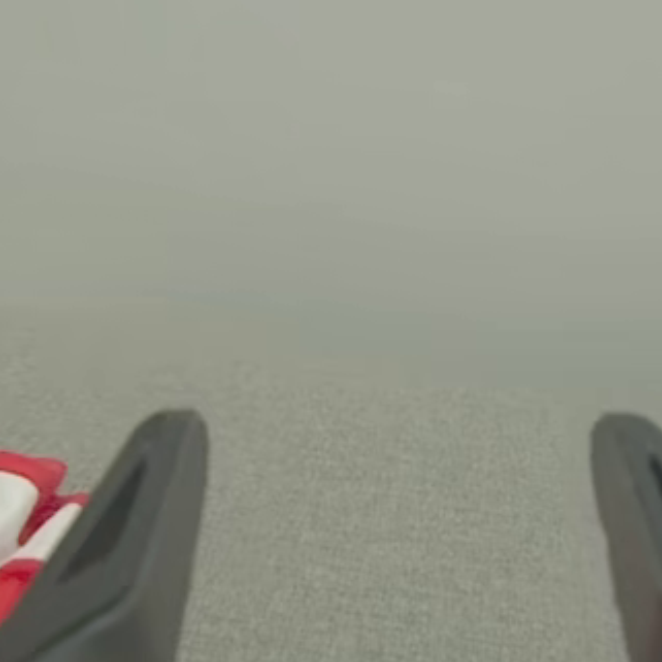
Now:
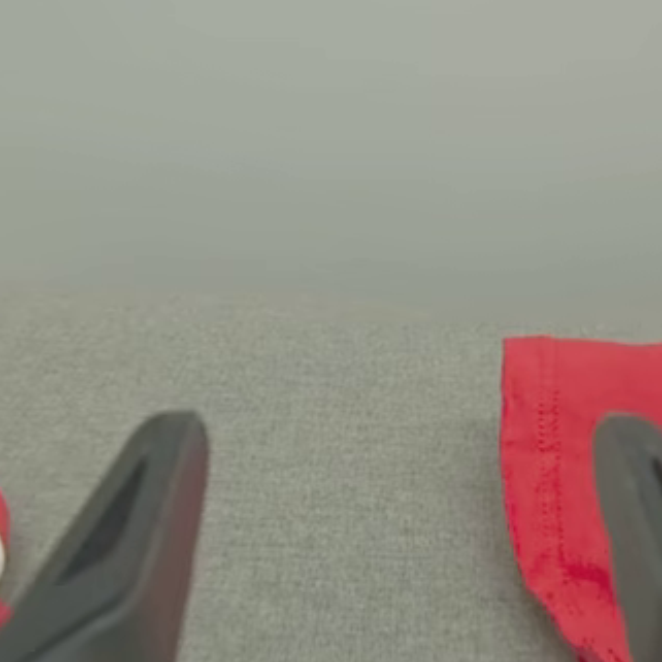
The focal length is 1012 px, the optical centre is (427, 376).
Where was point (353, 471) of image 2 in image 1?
[451, 552]
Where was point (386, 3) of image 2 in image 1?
[496, 96]
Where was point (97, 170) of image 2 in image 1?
[199, 221]
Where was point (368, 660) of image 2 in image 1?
out of view
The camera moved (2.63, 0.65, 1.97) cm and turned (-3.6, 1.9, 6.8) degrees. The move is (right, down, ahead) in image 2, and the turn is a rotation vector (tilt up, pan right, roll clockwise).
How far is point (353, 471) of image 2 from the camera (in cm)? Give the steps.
Same point in image 1: (451, 552)
Lens distortion: small
With the camera's turn undone = (451, 552) rotated by (3.6, -1.9, -6.8) degrees = (434, 485)
Shift in x = 434 - 353 = 81 px
Pixels from centre = 434 - 427 = 7 px
Depth = (focal length * move right - pixels from centre * move ahead) / shift = (1012 * 2.63 - 7 * 1.97) / 81 = (2661.56 - 13.79) / 81 = 2647.77 / 81 = 32.7 cm
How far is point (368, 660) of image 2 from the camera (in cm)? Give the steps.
Same point in image 1: out of view, so can't triangulate
Depth by eye ~ 25.4 cm
